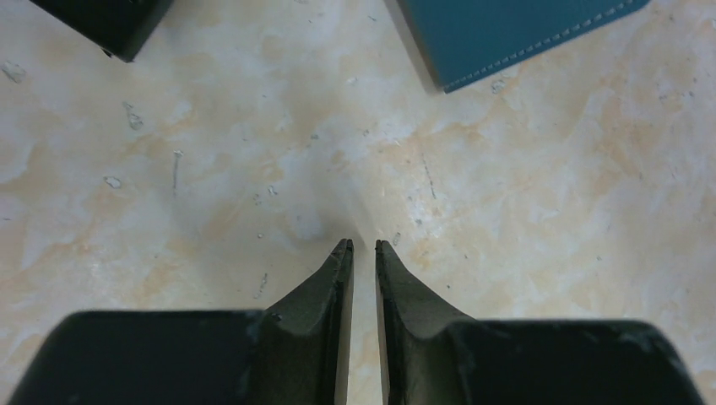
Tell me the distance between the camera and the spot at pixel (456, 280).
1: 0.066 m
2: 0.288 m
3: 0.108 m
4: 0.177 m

4

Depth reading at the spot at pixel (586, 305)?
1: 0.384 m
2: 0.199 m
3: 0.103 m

2

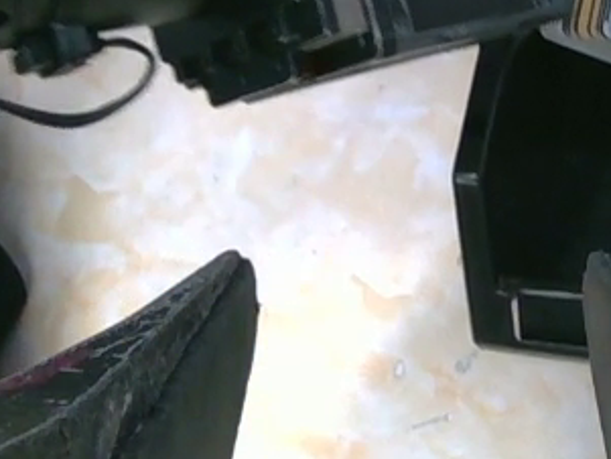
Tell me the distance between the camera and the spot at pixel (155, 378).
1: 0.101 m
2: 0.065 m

1

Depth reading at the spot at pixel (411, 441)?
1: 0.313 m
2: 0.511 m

1

